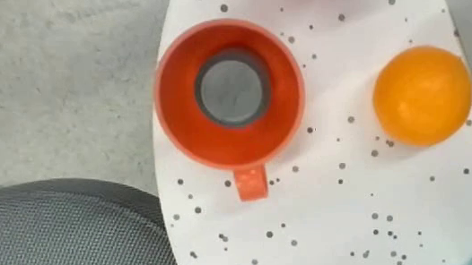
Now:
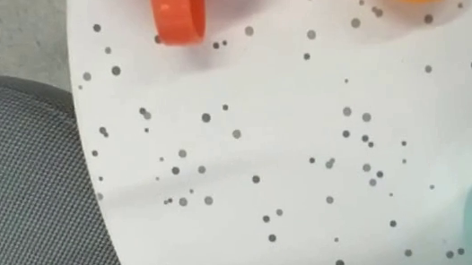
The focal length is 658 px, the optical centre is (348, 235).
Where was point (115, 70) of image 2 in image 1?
[197, 209]
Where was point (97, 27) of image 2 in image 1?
[180, 181]
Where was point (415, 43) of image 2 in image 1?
[420, 161]
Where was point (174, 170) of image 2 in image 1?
out of view
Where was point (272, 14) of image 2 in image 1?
[311, 155]
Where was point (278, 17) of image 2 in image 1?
[316, 156]
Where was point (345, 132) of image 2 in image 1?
[374, 231]
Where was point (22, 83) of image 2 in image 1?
[85, 186]
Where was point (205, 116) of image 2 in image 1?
[268, 233]
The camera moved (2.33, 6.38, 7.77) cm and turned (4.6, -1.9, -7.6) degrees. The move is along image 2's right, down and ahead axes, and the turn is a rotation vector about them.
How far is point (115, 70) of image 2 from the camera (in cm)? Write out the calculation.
In image 1: (197, 209)
Lens distortion: small
Corrected for the turn = (197, 209) rotated by (-4.6, 1.9, 7.6) degrees = (221, 244)
Parallax in y = 244 - 70 = 174 px
Pixels from centre = 244 - 235 = 9 px
Depth = (focal length * move down - pixels from centre * move ahead) / parallax = (658 * 6.38 - 9 * 7.77) / 174 = (4198.04 - 69.93) / 174 = 4128.11 / 174 = 23.7 cm
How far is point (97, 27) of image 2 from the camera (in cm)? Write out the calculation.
In image 1: (180, 181)
Lens distortion: small
Corrected for the turn = (180, 181) rotated by (-4.6, 1.9, 7.6) degrees = (209, 214)
Parallax in y = 214 - 27 = 187 px
Pixels from centre = 214 - 235 = -21 px
Depth = (focal length * move down - pixels from centre * move ahead) / parallax = (658 * 6.38 - (-21) * 7.77) / 187 = (4198.04 - (-163.17)) / 187 = 4361.21 / 187 = 23.3 cm
